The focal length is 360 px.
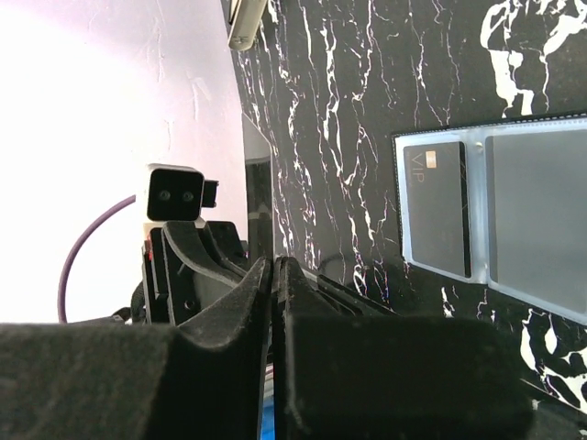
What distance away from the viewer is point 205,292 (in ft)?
0.722

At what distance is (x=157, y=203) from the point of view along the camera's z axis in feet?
0.895

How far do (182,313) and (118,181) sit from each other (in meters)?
0.536

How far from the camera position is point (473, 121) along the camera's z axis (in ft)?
0.693

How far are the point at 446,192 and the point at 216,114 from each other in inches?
22.84

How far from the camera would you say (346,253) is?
0.415 meters

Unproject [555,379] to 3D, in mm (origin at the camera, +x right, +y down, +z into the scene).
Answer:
(145, 87, 198)

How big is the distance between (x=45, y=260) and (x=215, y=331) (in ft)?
2.357

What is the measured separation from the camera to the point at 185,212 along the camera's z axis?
28.8 cm

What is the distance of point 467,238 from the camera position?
221mm

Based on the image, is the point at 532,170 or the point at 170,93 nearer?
the point at 532,170

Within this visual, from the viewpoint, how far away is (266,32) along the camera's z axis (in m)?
0.495

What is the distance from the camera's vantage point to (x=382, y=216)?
12.88 inches

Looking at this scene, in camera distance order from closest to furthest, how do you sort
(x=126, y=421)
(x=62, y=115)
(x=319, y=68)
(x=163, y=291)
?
(x=126, y=421) < (x=163, y=291) < (x=319, y=68) < (x=62, y=115)

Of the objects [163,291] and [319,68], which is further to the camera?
[319,68]

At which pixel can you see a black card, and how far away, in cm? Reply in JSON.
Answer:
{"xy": [435, 206], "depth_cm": 23.9}

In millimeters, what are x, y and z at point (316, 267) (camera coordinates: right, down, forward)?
(32, 62, 513)

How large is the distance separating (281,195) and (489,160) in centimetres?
42.1
